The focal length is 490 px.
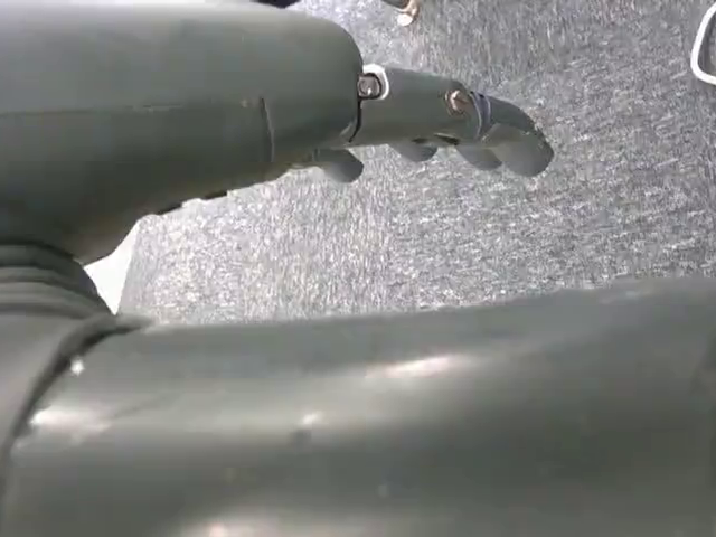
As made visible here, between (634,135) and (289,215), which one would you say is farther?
(289,215)

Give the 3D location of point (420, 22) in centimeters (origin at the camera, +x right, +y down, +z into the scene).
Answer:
(7.6, -29.5, 58.0)

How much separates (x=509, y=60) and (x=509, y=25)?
44 mm

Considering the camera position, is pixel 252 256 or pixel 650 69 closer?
pixel 650 69

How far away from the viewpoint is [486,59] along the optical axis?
0.500m

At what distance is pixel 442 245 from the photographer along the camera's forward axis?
476mm

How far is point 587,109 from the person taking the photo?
0.412m

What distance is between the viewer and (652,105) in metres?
0.376

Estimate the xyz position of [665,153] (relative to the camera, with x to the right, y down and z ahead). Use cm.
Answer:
(23.8, -8.9, 35.9)

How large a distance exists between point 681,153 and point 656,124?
0.034 metres

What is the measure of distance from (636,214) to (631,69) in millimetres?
131

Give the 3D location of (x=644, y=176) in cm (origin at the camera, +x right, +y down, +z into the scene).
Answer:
(22.6, -7.3, 36.6)

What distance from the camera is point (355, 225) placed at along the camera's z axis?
1.840 feet

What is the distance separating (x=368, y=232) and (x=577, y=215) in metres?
0.229

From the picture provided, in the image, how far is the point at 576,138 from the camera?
412mm

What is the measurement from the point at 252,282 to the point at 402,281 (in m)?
0.247

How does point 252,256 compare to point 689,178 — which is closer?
point 689,178

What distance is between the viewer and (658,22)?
39.0cm

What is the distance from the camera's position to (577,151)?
1.337 feet

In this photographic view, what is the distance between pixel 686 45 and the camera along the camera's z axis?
0.370 metres

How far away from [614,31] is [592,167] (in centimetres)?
12.9
